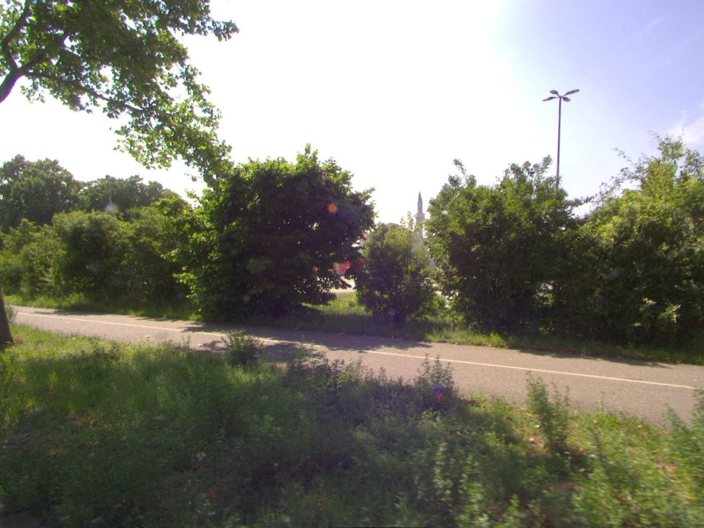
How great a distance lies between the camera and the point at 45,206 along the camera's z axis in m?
78.8

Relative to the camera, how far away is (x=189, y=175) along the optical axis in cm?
1212

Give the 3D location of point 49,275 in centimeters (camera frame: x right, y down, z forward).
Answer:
(-1464, 55, 2192)

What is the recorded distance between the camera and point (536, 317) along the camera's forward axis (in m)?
9.54

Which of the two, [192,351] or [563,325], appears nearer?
[192,351]

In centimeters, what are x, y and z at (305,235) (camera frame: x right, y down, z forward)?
(-135, -79, 1263)

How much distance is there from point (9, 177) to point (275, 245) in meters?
92.9

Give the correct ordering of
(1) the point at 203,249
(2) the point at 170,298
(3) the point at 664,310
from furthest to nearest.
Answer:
1. (2) the point at 170,298
2. (1) the point at 203,249
3. (3) the point at 664,310

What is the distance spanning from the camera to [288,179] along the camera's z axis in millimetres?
12238

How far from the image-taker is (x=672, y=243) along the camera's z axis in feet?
25.8

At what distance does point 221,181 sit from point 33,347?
7.01 meters

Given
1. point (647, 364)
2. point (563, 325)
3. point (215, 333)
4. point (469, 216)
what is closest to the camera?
point (647, 364)

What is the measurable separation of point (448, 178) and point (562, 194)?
9.24ft

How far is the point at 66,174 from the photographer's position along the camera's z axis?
8173 cm

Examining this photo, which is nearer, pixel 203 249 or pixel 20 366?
pixel 20 366

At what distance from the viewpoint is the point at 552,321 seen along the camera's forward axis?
33.6 ft

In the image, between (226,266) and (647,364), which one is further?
(226,266)

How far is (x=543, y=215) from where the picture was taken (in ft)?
32.8

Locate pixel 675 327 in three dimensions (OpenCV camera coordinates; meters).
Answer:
(5.78, 1.09, 7.35)

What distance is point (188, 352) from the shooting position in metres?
7.16

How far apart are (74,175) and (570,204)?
9311 cm

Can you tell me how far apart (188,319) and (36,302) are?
437 inches

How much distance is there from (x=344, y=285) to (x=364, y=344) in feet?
18.9
